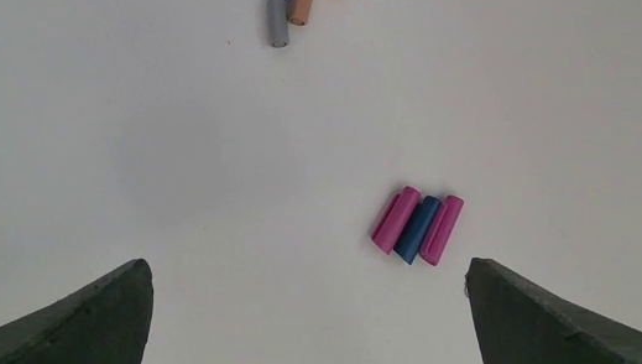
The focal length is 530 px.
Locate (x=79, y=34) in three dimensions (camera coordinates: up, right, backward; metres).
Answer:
(0.097, -0.159, -0.351)

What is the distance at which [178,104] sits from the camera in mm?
340

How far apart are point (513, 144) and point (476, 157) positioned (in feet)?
0.080

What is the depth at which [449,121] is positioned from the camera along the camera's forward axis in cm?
33.1

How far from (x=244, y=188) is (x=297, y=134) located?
0.155 feet

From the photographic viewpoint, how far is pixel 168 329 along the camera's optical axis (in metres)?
0.314

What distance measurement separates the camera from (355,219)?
1.058ft

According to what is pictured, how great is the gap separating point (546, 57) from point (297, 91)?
157mm

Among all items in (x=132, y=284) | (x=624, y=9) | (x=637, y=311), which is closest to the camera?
(x=132, y=284)

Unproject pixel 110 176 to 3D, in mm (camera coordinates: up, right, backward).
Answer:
(3, -132, -333)

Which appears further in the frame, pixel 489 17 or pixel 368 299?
pixel 489 17

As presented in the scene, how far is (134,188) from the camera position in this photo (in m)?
0.331

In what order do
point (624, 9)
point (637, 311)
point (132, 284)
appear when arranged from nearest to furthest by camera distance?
point (132, 284) → point (637, 311) → point (624, 9)

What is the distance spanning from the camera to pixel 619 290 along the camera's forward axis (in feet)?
1.013

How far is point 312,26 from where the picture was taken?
346 millimetres

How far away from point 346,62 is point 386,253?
123 millimetres

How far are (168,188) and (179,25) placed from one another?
108mm

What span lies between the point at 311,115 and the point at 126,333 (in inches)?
8.97

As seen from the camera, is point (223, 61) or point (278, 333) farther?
point (223, 61)

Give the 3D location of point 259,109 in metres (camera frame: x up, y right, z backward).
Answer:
(0.045, -0.039, -0.337)

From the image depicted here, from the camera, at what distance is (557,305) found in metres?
0.106

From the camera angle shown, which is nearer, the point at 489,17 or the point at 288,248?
the point at 288,248

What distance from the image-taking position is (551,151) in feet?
1.068
